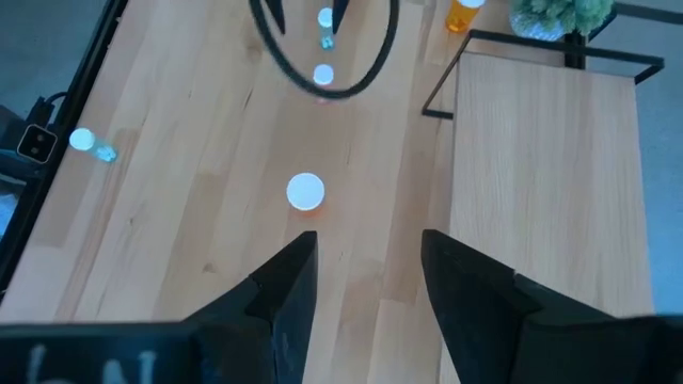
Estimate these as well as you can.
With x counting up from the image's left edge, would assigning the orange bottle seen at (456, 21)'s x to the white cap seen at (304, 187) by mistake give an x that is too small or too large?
too large

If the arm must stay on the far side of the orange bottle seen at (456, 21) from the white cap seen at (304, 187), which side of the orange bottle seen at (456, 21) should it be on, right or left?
right

